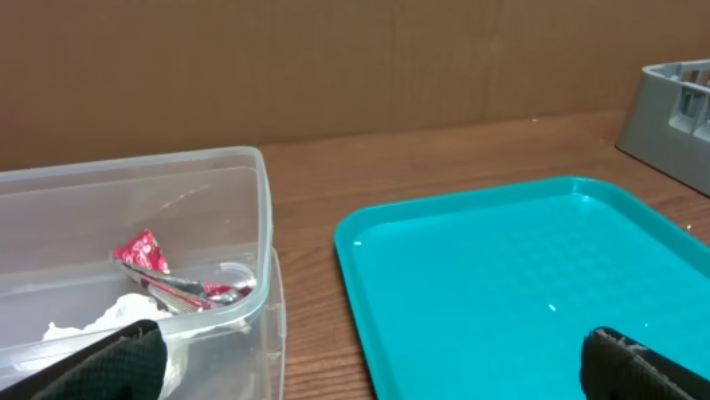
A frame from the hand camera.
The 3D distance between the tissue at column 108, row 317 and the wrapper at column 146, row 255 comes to 5.6 cm.
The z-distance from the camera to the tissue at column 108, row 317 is 29.4 cm.
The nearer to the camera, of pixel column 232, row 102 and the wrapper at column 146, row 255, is the wrapper at column 146, row 255.
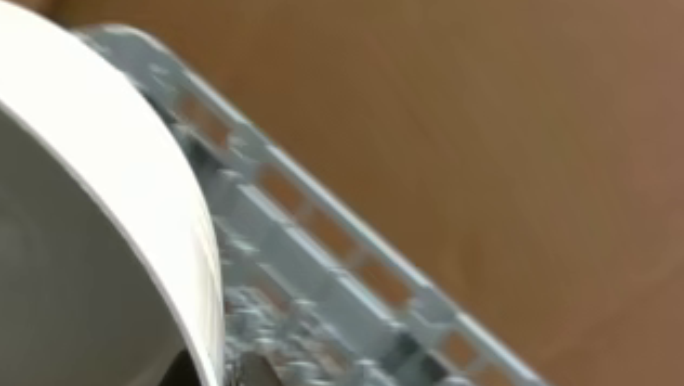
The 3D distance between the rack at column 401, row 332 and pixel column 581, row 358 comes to 15.6 cm.
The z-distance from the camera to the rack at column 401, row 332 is 52.3 cm.
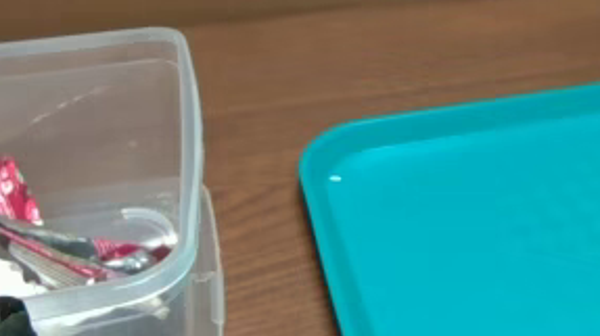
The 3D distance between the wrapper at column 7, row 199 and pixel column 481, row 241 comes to 23.7 cm.
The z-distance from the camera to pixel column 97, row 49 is 33.8 cm.
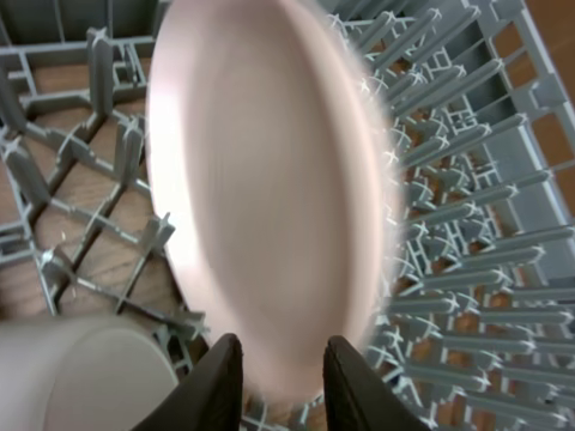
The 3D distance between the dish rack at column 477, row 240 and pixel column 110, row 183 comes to 33.1 cm.
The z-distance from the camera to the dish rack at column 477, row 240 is 37.9 cm.
